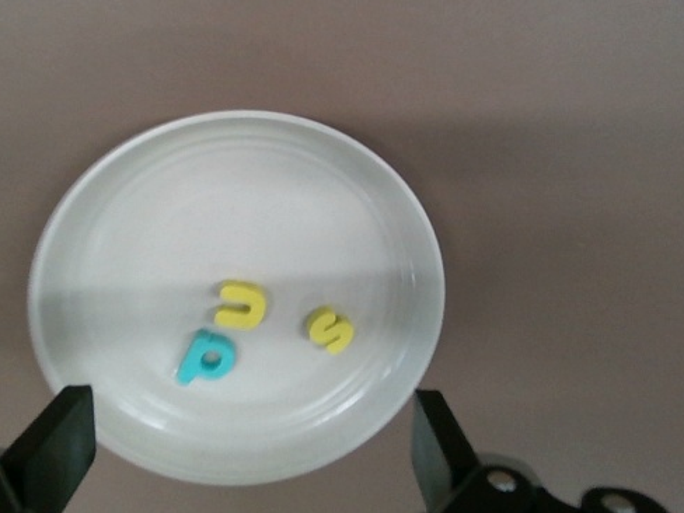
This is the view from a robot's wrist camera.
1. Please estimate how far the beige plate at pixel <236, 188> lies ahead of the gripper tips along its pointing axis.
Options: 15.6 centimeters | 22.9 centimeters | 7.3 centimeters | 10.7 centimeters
10.7 centimeters
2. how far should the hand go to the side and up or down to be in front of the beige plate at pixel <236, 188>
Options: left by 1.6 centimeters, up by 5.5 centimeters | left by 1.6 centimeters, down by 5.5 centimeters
left by 1.6 centimeters, up by 5.5 centimeters
